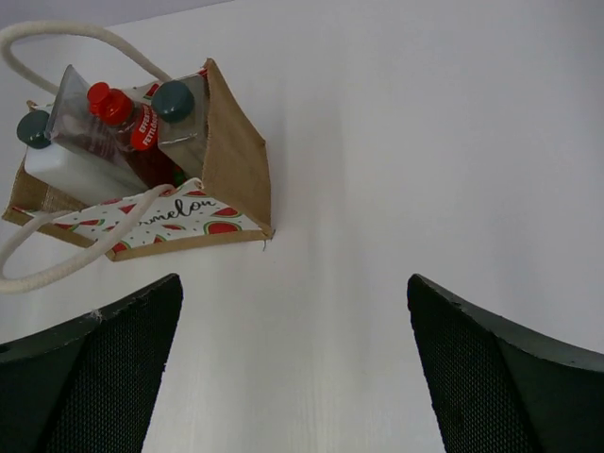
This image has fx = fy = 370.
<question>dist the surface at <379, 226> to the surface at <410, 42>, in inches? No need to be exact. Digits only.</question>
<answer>10</answer>
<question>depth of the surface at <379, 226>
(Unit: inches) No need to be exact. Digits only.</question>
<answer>16</answer>
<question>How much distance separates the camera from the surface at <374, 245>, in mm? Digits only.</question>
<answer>410</answer>
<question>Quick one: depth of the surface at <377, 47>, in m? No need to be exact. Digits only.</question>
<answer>0.49</answer>
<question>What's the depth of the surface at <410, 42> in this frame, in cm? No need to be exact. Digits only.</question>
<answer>48</answer>
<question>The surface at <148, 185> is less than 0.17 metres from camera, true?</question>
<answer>nope</answer>
